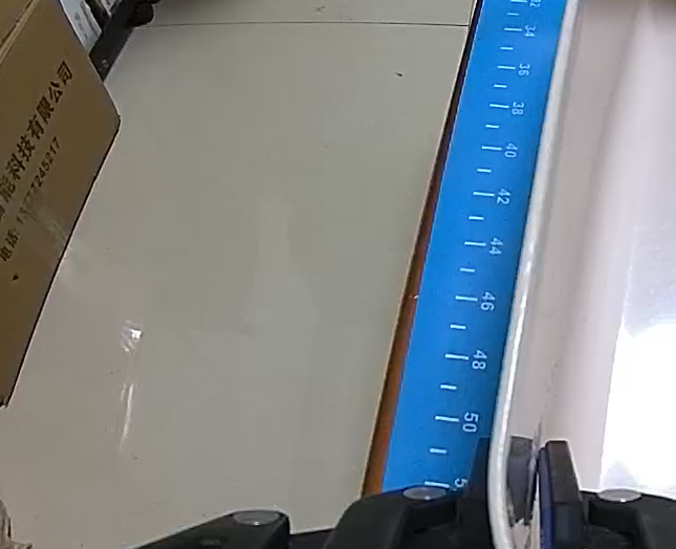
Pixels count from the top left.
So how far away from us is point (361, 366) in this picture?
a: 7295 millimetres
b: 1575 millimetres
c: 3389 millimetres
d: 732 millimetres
d
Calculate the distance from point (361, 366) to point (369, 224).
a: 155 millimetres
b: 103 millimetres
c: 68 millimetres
a
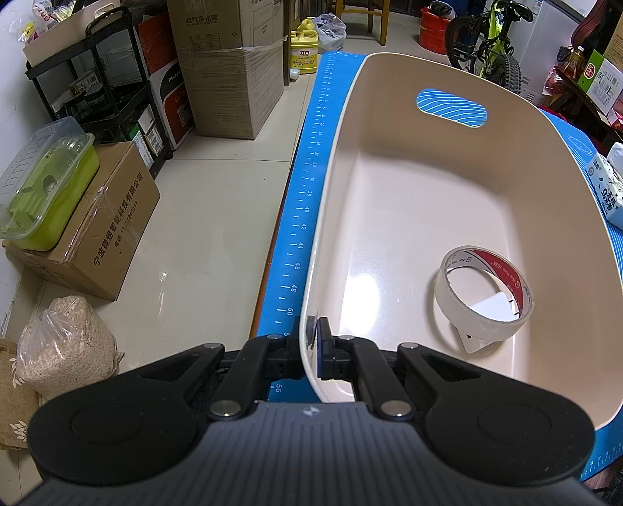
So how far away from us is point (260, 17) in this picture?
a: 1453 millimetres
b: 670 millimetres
b
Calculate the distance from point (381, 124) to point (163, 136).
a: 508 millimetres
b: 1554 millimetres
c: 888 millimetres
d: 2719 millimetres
c
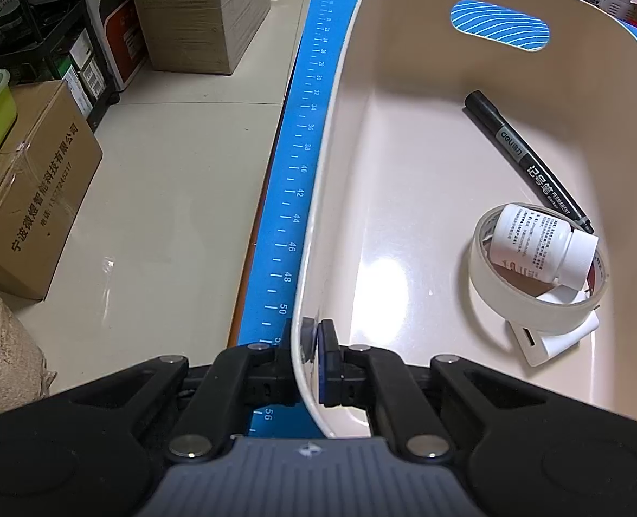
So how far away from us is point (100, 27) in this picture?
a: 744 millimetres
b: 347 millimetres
a
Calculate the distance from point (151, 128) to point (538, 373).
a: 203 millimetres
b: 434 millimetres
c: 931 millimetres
c
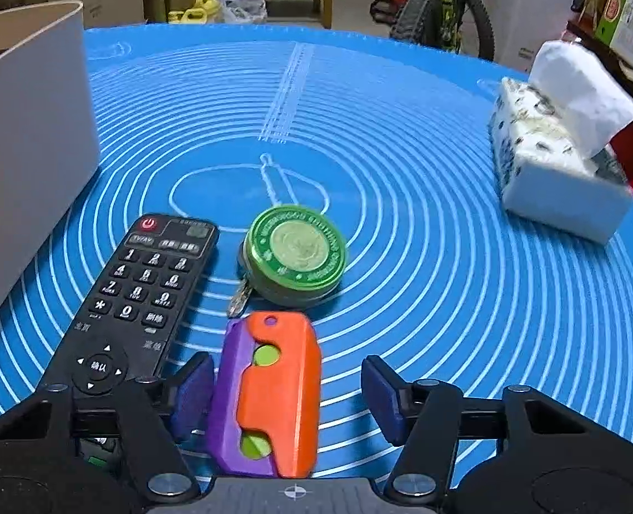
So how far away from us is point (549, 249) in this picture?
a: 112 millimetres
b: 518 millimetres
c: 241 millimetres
c
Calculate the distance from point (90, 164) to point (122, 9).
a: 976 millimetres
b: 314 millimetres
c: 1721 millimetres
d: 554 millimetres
a
